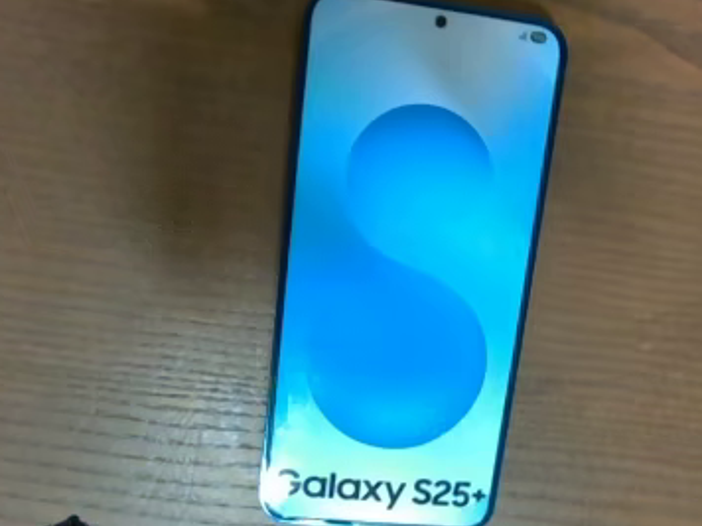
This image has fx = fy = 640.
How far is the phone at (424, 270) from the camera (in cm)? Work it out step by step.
True size ≈ 7.4 cm
Opposite edges: (285, 251), (529, 286)
Size in pixels = √((529 − 285)² + (286 − 251)²) = 246 px
Depth = focal length × true size ÷ size in pixels = 640 × 7.4 ÷ 246 = 19.3 cm
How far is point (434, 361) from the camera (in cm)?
19.6
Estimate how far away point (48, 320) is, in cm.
18.7
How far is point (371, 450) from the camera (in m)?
0.200
